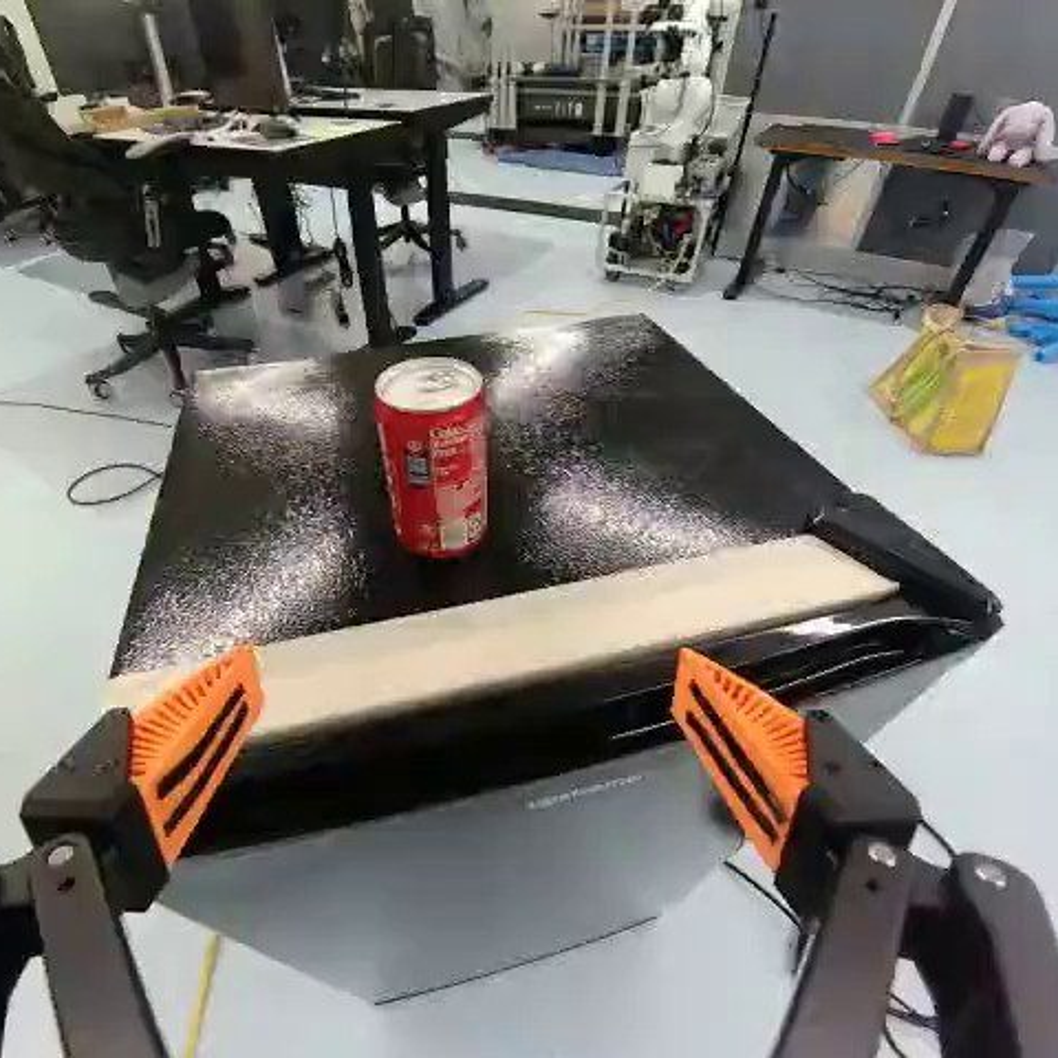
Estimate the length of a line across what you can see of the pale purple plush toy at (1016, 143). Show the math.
Real size ~ 21.0 cm
Edges: (1016, 106), (1016, 164)
Size in pixels = 164 - 106 = 58 px
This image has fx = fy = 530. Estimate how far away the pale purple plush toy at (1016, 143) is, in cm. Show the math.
Distance = focal length * real size / size in pixels = 530 * 21.0 / 58 = 191.9 cm
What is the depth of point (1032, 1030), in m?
0.07
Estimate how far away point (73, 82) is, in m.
2.03
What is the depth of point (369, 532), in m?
0.35
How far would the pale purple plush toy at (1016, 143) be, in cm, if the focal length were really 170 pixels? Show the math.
Distance = focal length * real size / size in pixels = 170 * 21.0 / 58 = 61.6 cm
